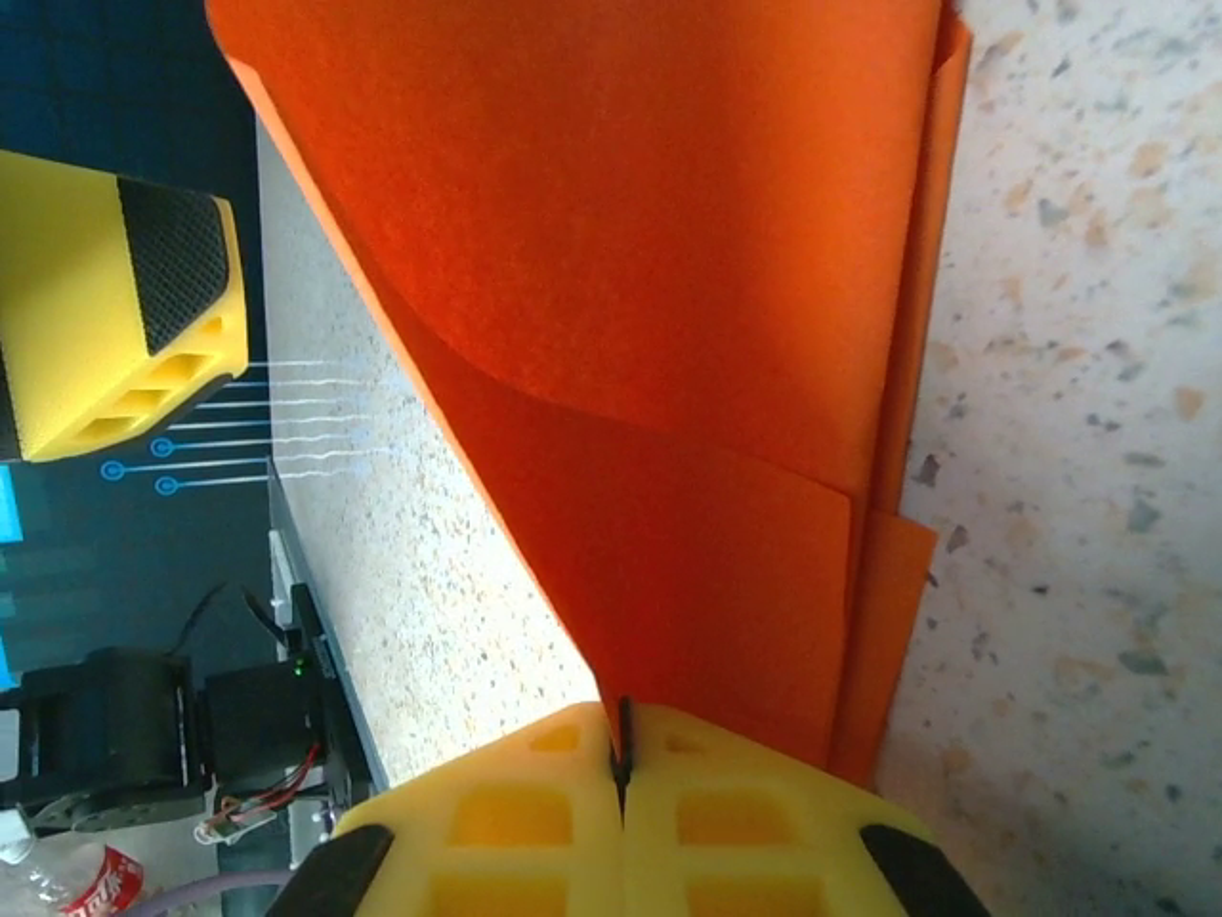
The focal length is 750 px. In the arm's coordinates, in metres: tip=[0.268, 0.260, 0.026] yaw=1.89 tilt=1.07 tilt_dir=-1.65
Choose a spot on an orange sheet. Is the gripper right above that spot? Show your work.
Orange sheet: at (634, 228)
Spot straight below the gripper: (751, 707)
Gap right in the picture ≈ 0.011 m, ignoring height (the point only appears left of the landing spot because of the viewpoint)
Gap up in the picture ≈ 0.061 m
Picture right, in the arm's axes = (cos(yaw), sin(yaw)) = (cos(1.89), sin(1.89)) = (-0.314, 0.949)
Picture up, in the arm's axes = (-sin(yaw), cos(yaw)) = (-0.949, -0.314)
Move = gap right * picture right + gap up * picture up = 0.011 * (-0.314, 0.949) + 0.061 * (-0.949, -0.314) = (-0.061, -0.009) m
New position = tip + move = (0.268, 0.260) + (-0.061, -0.009) = (0.207, 0.251) m
Distance to move = sqrt((-0.061)^2 + (-0.009)^2) = 0.062 m
Lined up (within 0.02 m)? 0.062 >= 0.02, so no
